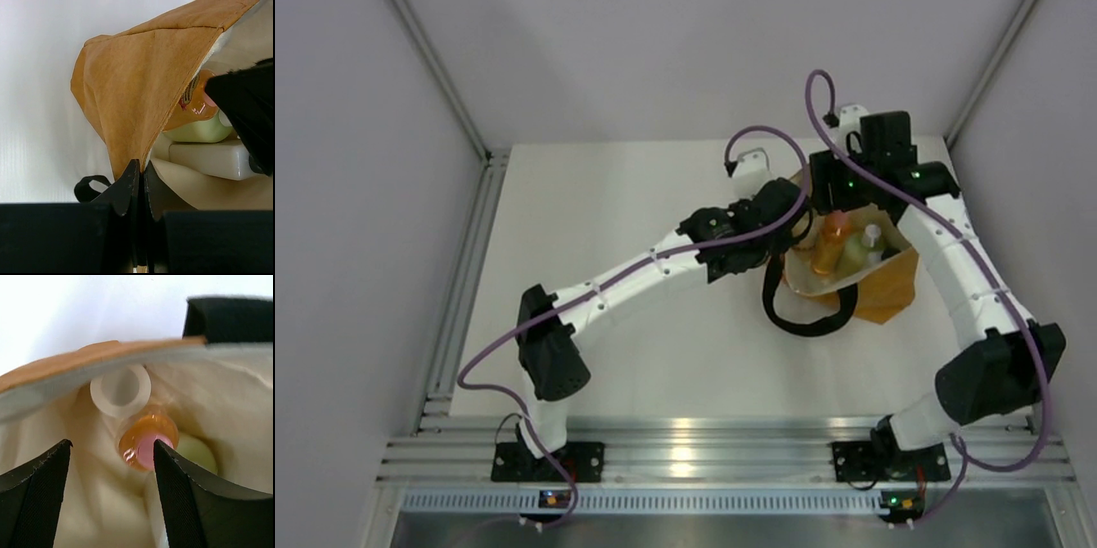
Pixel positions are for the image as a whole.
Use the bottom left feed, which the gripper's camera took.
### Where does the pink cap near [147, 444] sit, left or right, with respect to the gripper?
It's right for the pink cap near [147, 444].

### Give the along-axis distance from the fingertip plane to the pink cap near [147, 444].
2.2 cm forward.

